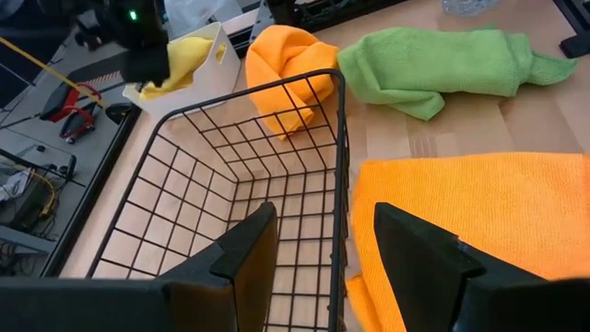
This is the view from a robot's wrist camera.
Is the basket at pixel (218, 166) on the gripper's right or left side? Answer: Left.
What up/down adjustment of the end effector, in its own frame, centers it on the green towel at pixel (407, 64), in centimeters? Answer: Up by 5.2 centimeters.
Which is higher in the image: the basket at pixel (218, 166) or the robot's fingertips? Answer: The basket at pixel (218, 166).
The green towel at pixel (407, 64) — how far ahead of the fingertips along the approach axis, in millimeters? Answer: 251 millimeters.
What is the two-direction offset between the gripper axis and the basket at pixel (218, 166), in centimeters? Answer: Left by 13.1 centimeters / down by 9.5 centimeters.
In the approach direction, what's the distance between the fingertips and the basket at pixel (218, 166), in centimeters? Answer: 33.0 centimeters.
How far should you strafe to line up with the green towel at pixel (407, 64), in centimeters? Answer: Right by 10.9 centimeters.
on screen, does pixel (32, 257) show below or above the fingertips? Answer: Below.
